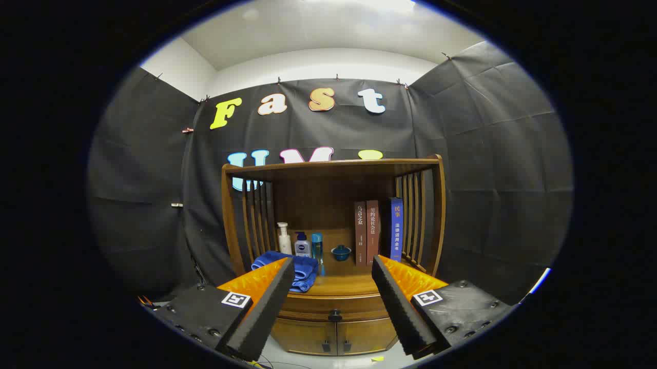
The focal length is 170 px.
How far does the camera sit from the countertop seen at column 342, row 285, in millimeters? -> 410 millimeters
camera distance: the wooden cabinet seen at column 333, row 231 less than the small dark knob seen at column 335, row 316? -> no
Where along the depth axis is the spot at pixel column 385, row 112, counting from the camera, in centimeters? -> 112.3 centimeters
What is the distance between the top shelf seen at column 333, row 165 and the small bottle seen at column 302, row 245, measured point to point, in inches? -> 15.2 inches
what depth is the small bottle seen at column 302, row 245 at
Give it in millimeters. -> 590 millimeters
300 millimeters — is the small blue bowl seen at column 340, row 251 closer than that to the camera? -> no
